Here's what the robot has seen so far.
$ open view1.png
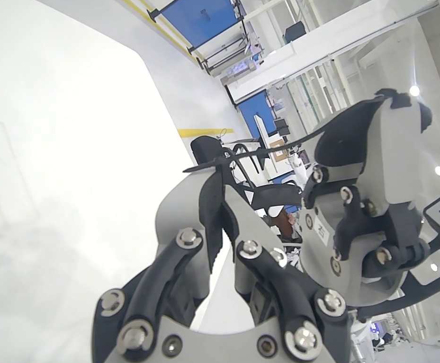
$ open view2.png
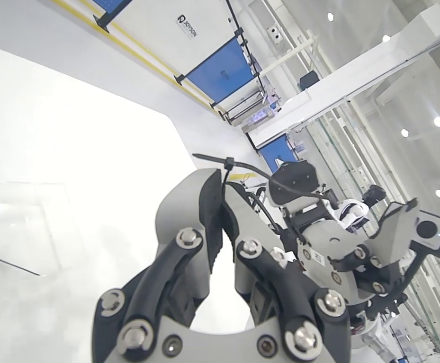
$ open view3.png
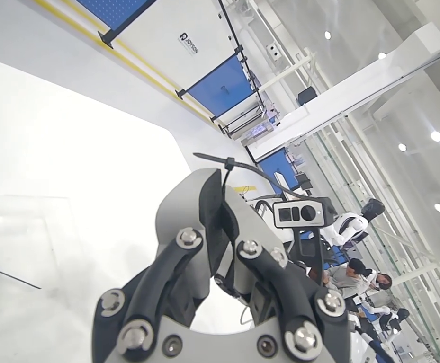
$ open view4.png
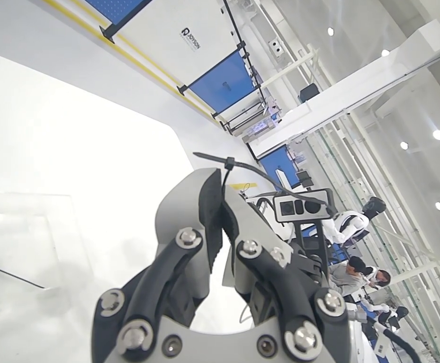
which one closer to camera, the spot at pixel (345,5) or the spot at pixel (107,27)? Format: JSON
{"value": "spot at pixel (107,27)"}

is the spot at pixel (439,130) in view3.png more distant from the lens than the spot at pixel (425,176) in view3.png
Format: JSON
{"value": false}

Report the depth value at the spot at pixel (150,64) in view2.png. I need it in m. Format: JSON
{"value_m": 2.665}

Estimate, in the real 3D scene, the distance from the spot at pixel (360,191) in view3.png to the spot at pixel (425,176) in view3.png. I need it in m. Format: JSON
{"value_m": 1.228}

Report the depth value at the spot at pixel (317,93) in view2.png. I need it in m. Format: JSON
{"value_m": 4.048}

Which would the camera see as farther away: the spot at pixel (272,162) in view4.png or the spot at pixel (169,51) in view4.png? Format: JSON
{"value": "spot at pixel (272,162) in view4.png"}

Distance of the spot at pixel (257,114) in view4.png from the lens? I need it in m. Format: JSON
{"value_m": 4.725}

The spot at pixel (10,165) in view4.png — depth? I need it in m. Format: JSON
{"value_m": 0.240}

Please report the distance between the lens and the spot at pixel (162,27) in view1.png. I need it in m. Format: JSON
{"value_m": 3.081}

